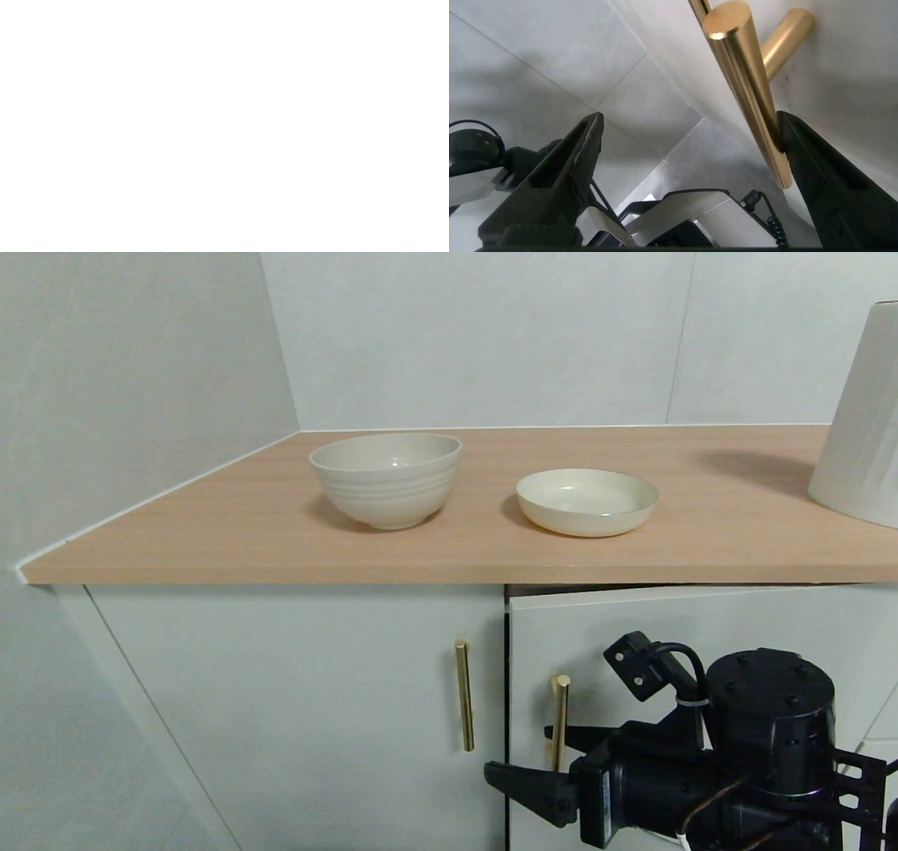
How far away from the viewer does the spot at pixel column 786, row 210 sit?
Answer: Around 62.9 centimeters.
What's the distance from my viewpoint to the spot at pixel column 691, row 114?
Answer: Around 80.5 centimeters.
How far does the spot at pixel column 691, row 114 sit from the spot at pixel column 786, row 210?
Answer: Around 41.0 centimeters.
